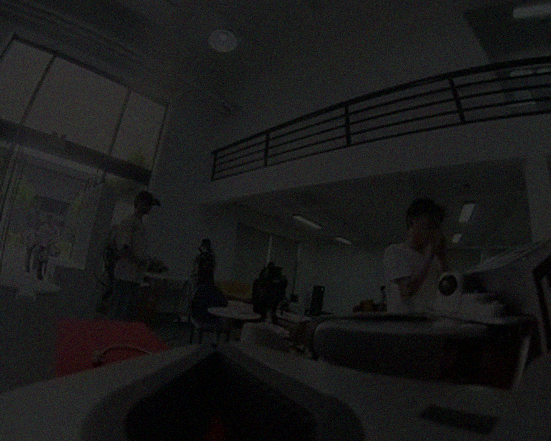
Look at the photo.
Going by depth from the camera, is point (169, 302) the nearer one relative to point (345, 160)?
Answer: nope
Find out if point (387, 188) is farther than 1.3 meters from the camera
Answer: yep
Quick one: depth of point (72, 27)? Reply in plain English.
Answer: 2.10 meters or so.
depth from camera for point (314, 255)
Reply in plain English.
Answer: 7.14 meters, roughly.
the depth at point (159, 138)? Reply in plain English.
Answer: About 3.81 meters from the camera.
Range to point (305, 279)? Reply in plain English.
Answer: I'd estimate 7.16 meters.
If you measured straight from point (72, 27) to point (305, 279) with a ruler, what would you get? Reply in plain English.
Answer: My estimate is 7.88 meters.
